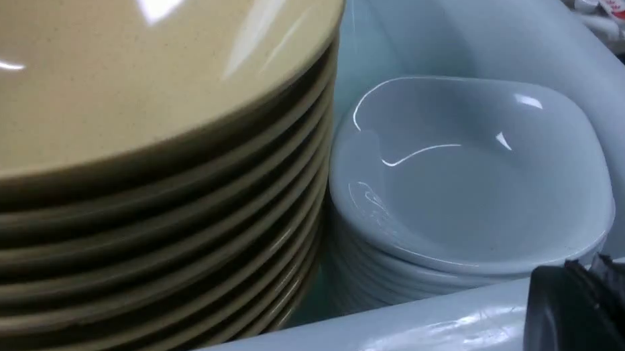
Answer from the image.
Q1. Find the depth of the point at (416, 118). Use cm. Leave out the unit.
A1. 31.4

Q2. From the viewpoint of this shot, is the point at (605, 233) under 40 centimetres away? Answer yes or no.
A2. Yes

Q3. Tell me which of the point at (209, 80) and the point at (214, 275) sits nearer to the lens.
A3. point at (214, 275)

